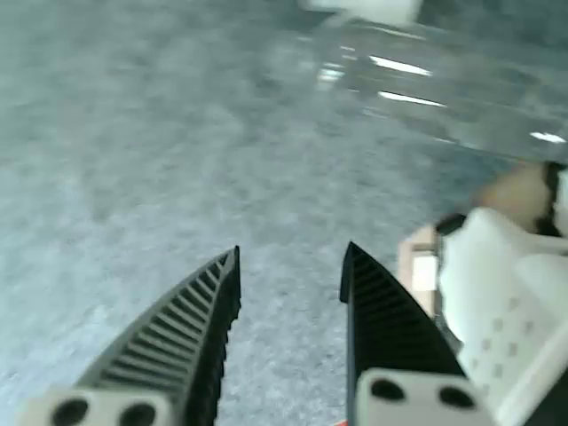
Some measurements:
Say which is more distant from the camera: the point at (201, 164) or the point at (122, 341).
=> point at (201, 164)
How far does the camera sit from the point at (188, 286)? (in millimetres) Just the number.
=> 107
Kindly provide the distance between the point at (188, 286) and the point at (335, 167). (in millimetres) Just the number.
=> 100
